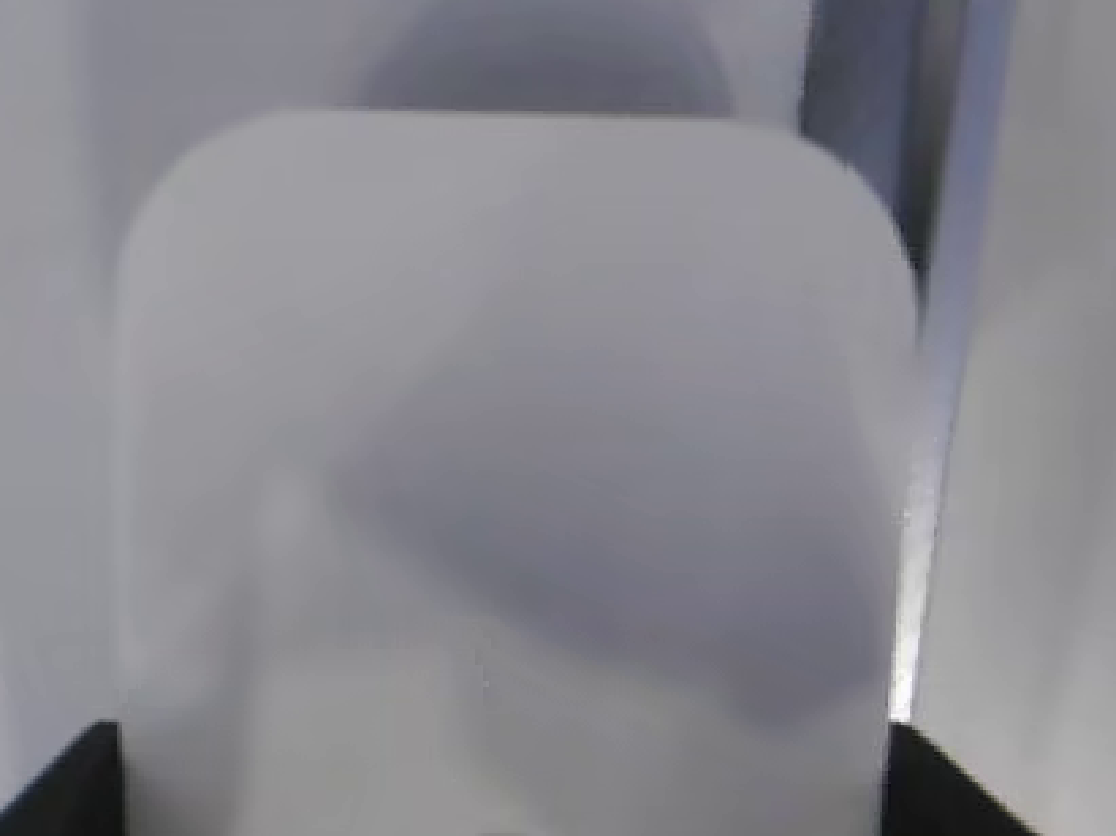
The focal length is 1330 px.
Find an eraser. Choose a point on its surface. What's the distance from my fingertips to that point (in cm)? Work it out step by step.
Where the fingertips would meet: pixel (493, 802), depth ~ 12.1 cm
Eraser: pixel (514, 628), depth ~ 10.5 cm
Forward = object depth - fingertip depth = 10.5 - 12.1 = -1.6 cm
Right of the fingertips ~ 0.2 cm
Down from the fingertips ~ -1.7 cm
Distance = sqrt(forward**2 + right**2 + down**2) = sqrt((-1.6)**2 + 0.2**2 + (-1.7)**2) = 2.3 cm
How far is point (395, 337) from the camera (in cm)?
10.4
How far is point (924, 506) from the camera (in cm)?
14.4
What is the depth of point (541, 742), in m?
0.11
